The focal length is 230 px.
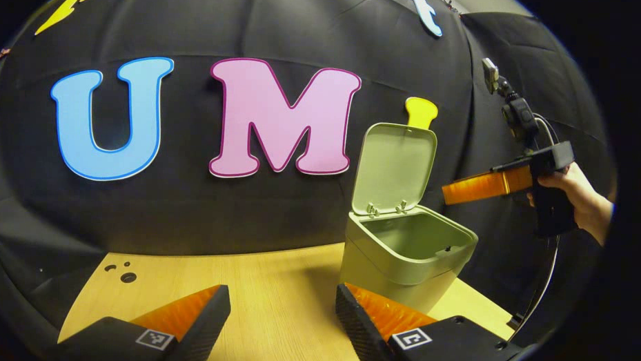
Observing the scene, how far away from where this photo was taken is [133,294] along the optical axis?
335 millimetres

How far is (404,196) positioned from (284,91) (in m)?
0.359

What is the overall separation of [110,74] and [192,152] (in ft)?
0.932

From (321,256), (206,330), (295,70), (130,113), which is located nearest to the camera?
(206,330)

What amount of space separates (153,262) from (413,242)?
0.735 metres

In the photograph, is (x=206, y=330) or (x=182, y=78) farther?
(x=182, y=78)

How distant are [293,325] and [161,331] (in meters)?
0.425

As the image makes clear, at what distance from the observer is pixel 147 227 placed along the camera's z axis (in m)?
0.433

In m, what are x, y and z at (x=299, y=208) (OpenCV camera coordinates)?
(-0.054, 0.083, 0.581)

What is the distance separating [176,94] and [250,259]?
54.1cm

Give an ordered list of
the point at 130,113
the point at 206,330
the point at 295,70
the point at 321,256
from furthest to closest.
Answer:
the point at 321,256, the point at 295,70, the point at 130,113, the point at 206,330

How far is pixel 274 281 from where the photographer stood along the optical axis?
52.0 cm

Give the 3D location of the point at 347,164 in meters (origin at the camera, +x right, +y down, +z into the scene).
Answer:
(0.070, -0.046, 0.566)

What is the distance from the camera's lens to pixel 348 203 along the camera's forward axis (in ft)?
2.091

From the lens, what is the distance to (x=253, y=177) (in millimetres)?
485

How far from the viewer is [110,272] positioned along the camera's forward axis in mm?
367

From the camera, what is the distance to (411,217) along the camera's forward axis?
18.83 inches

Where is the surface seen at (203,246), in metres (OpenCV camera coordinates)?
(-0.322, 0.212, 0.533)

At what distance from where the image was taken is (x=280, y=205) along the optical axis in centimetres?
55.3

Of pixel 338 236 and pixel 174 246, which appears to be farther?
pixel 338 236

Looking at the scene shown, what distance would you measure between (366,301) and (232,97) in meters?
0.428

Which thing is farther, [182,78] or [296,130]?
[296,130]

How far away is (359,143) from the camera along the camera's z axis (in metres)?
0.562
